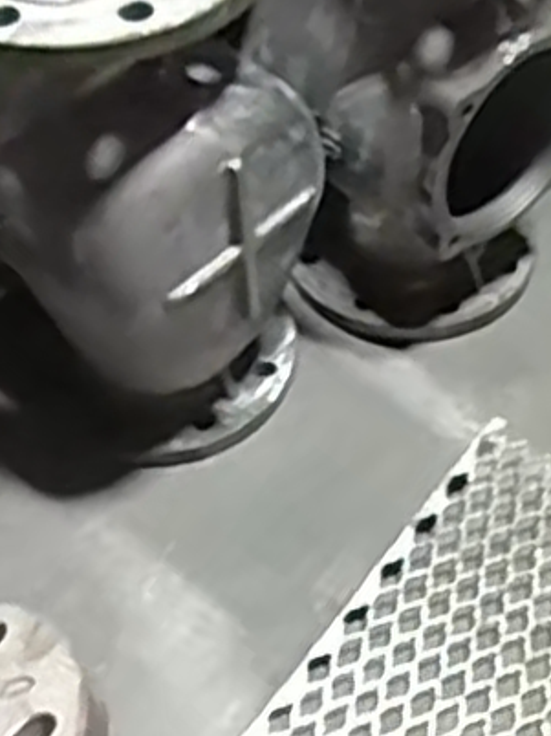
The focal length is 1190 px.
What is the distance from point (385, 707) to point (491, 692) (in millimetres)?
73

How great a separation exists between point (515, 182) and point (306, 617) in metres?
0.372

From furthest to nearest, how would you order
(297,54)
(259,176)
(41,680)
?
(297,54)
(259,176)
(41,680)

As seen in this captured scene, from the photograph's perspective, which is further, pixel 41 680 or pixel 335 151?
pixel 335 151

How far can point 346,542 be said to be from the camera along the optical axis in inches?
33.20

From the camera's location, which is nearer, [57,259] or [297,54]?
[57,259]

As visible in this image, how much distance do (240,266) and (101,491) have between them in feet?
0.733

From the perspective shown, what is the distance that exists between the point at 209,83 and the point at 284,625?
35.5cm

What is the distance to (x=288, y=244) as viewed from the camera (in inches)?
32.19

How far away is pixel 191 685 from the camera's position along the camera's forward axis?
0.785 metres

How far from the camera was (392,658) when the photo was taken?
0.780 metres

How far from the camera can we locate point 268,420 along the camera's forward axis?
3.020 feet

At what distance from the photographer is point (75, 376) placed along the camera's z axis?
95.7 cm

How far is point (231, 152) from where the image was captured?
0.720m

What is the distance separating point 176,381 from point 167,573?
138 mm

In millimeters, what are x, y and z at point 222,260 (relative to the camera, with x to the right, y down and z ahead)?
(-33, -65, 761)

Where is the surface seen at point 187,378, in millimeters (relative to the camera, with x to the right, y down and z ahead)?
(-61, 8, 846)

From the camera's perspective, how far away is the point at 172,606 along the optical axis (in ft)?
2.722

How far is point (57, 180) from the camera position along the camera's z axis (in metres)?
0.746

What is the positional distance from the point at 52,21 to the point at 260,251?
20.7 cm

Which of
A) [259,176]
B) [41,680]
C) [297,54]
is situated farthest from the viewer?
[297,54]

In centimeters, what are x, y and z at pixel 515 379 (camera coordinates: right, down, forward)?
(18.9, 1.0, 93.4)

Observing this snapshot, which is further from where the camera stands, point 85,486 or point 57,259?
point 85,486
